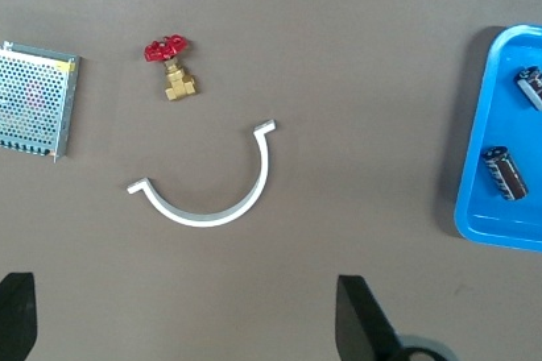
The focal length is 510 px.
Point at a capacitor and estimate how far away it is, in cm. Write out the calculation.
Pixel: (499, 162)
Edge pixels: (491, 147), (519, 198)
Apparent size = √((519 - 491)² + (198 - 147)²) = 58 px
Actual size ≈ 6.7 cm
Distance from the camera = focal length · actual size / apparent size = 510 · 6.7 / 58 = 58.9 cm
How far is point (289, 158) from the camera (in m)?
0.64
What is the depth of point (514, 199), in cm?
60.5
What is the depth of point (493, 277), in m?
0.65
